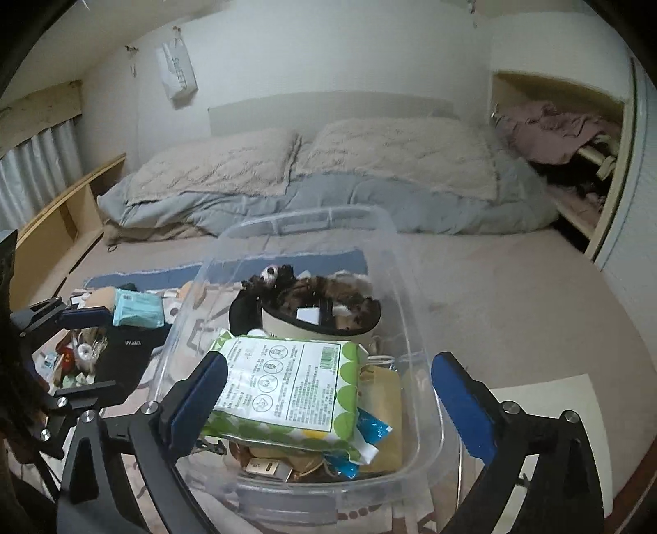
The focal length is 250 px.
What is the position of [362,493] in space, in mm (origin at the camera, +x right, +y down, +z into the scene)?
(41, 271, 241)

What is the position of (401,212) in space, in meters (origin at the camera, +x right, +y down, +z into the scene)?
(0.209, -0.211, 0.715)

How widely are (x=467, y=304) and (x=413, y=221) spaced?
31.8 cm

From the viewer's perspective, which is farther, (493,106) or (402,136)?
(493,106)

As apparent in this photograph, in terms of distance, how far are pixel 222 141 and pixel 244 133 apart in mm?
96

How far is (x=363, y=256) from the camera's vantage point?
24.21 inches

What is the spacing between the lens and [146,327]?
1.488 ft

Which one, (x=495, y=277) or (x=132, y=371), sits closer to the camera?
(x=132, y=371)

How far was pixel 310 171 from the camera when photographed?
72.9cm

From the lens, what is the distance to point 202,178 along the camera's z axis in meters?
0.704

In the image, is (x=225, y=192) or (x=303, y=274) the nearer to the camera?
(x=303, y=274)

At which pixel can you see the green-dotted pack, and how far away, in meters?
[287, 386], 0.192 meters

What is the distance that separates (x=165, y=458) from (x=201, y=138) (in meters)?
1.298

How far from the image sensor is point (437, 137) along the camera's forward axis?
2.353 ft

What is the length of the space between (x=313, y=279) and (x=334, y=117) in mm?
901

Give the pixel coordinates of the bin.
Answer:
(410, 287)

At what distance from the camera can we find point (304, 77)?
815mm

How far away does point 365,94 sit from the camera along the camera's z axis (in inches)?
34.56

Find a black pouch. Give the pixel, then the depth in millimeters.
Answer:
(131, 349), 369 millimeters

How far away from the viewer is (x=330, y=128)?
0.789m
